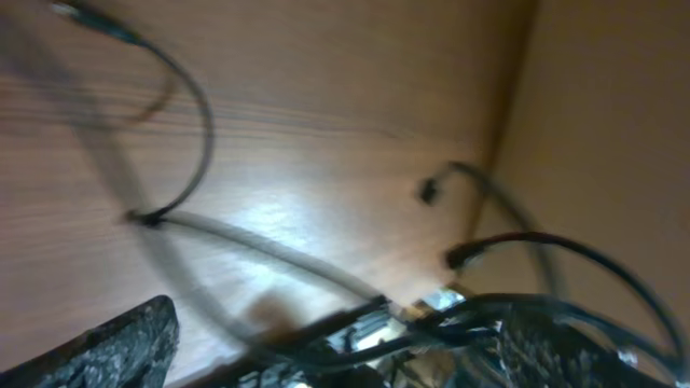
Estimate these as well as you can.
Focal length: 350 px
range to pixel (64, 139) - 27.1 cm
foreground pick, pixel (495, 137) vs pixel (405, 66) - Pixel (405, 66)
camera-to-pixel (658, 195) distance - 67.3 cm
